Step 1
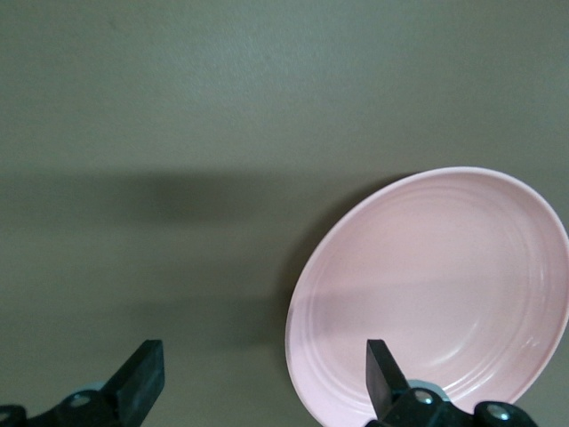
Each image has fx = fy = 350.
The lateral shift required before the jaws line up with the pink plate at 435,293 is 11 cm right.
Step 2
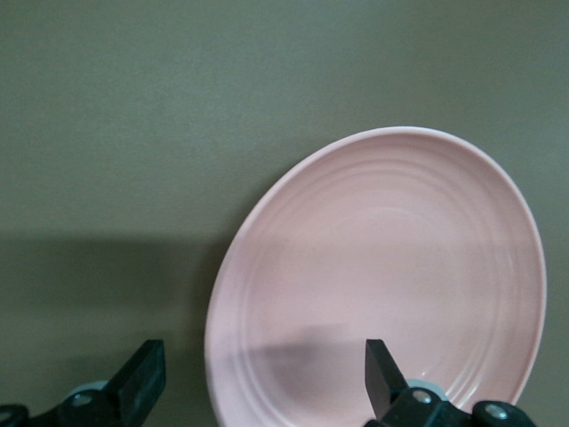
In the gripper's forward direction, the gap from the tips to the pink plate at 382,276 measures 3 cm.
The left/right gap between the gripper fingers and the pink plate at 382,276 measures 6 cm right.
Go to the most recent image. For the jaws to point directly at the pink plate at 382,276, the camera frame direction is up.
